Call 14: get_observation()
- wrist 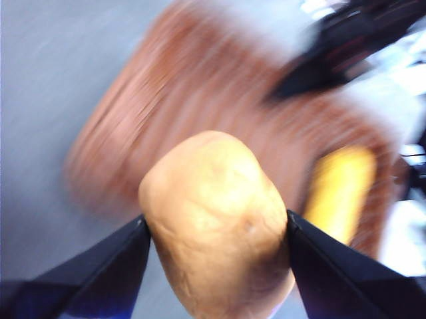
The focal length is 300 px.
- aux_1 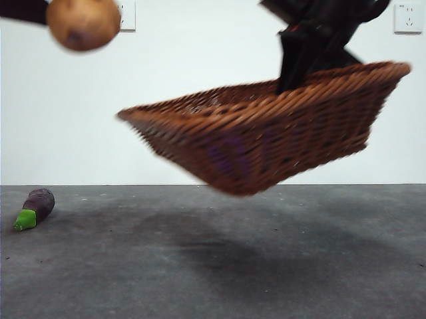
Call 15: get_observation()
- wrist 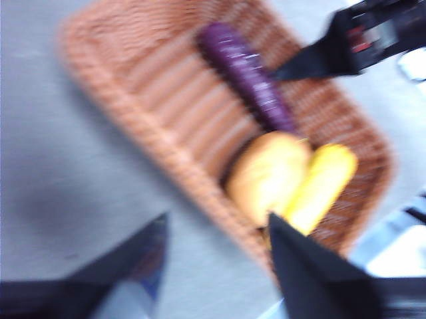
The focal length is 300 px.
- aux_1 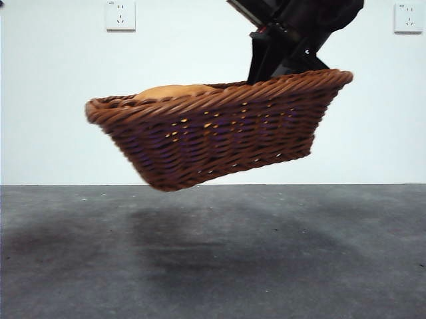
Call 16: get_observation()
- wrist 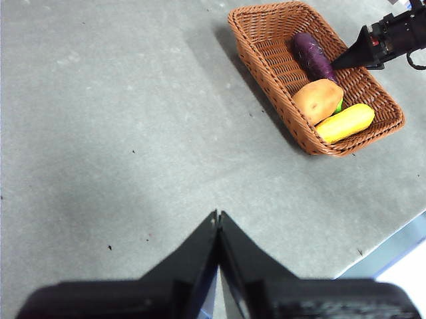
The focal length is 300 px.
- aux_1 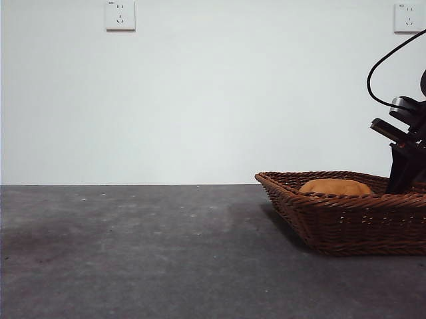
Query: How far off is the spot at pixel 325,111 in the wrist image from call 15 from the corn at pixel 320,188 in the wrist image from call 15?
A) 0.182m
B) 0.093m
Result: B
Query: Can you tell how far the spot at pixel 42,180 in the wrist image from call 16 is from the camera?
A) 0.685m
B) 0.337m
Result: B
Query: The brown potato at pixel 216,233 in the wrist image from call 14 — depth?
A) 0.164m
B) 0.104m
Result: B
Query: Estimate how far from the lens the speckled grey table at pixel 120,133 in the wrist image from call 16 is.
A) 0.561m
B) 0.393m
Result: B
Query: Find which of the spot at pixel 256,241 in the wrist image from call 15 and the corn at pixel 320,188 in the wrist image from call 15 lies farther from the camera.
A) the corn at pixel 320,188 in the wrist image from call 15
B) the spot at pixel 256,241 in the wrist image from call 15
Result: A
